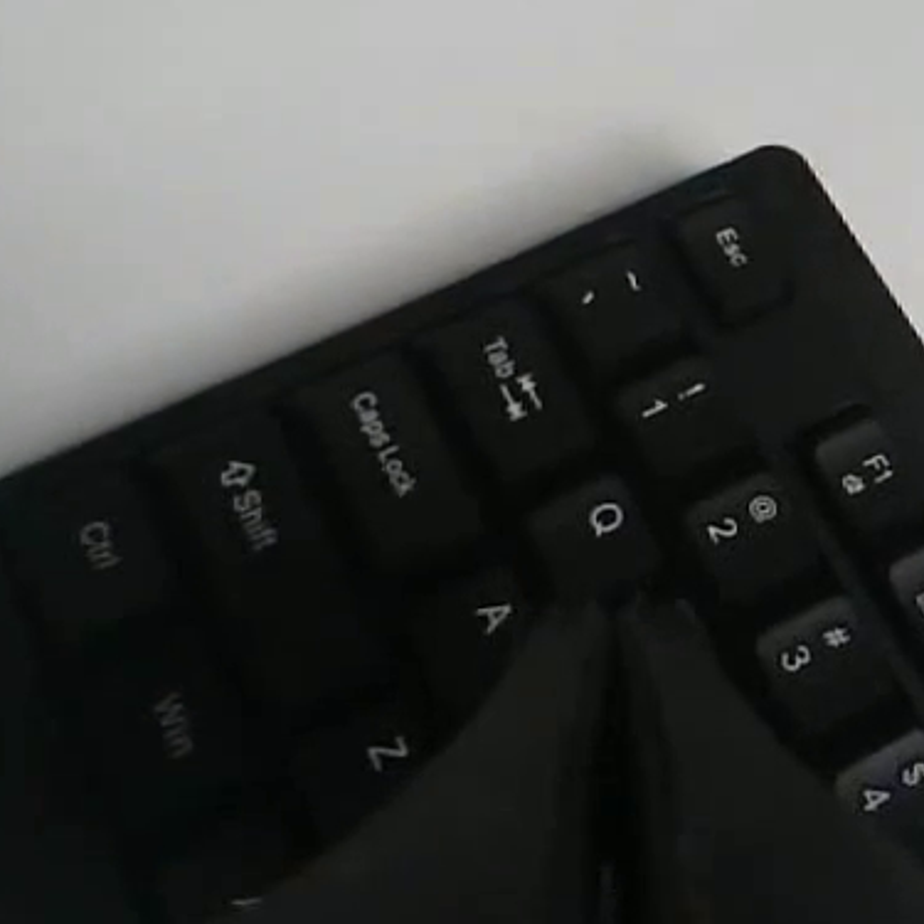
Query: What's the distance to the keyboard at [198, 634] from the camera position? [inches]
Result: approx. 6.0 in
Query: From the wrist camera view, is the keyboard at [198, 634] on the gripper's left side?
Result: yes
